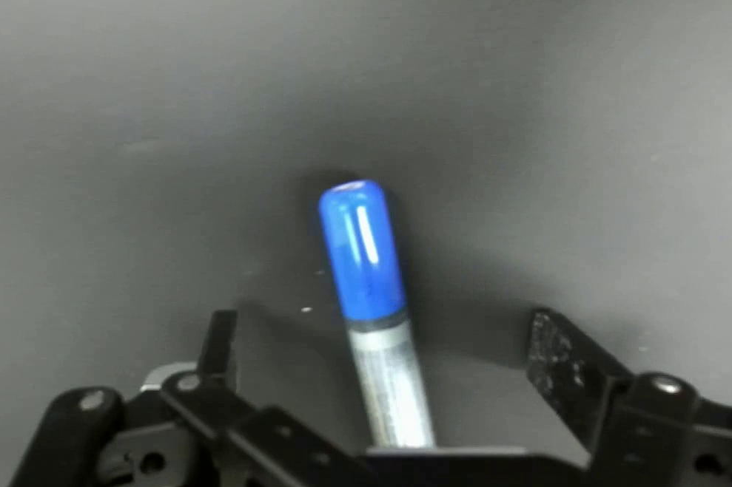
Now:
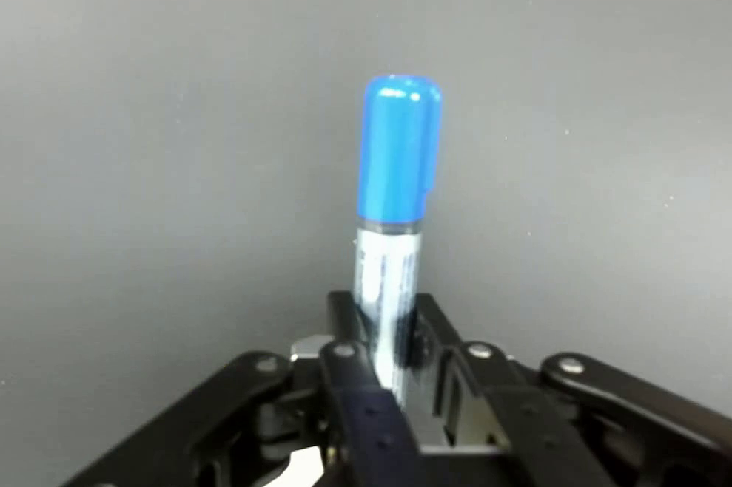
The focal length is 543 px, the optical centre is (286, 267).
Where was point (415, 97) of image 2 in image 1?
moved
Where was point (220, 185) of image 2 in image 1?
[62, 172]
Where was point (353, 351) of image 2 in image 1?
on the gripper
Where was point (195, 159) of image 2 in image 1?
[13, 114]
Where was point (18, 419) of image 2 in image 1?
out of view
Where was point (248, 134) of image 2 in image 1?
[113, 78]
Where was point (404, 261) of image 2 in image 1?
moved
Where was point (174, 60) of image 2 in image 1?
out of view
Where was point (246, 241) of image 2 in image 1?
[108, 278]
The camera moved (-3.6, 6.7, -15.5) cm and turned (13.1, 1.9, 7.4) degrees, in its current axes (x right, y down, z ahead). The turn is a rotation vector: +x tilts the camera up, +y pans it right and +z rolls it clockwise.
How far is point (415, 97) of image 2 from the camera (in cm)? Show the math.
Match in image 1: it moved, so can't triangulate
Estimated depth: about 13.3 cm
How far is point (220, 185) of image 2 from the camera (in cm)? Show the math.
Match in image 1: (62, 172)
Lens distortion: small
Corrected for the turn = (62, 172) rotated by (-13.1, -1.9, -7.4) degrees = (40, 327)
Disparity in x = 40 - 220 = -180 px
Pixels from centre = 40 - 286 = -246 px
Depth = (focal length * move right - pixels from centre * move ahead) / disparity = (543 * (-3.6) - (-246) * (-15.5)) / (-180) = (-1954.8 - 3813) / (-180) = -5767.8 / (-180) = 32.0 cm
